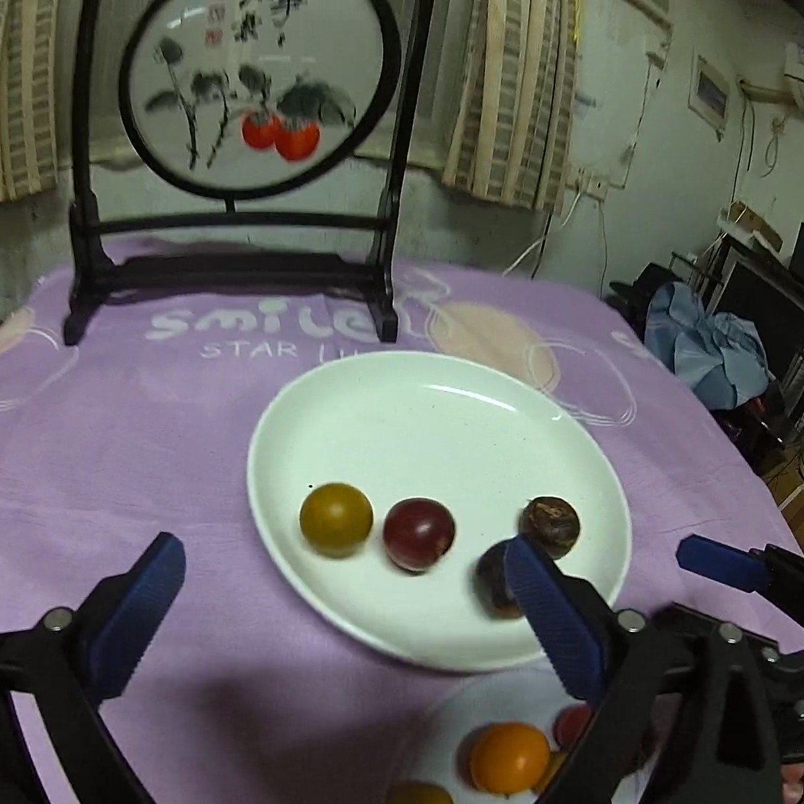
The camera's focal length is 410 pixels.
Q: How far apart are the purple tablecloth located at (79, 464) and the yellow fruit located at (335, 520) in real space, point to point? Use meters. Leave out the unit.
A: 0.183
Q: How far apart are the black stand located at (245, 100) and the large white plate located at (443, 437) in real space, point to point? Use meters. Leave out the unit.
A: 0.359
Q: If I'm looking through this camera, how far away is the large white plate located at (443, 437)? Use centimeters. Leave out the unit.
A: 30.1
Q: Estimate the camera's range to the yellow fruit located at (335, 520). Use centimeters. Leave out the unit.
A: 19.6
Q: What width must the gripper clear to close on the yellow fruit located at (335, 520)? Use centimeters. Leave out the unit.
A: 3.9
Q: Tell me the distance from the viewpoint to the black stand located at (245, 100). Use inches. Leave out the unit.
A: 11.4
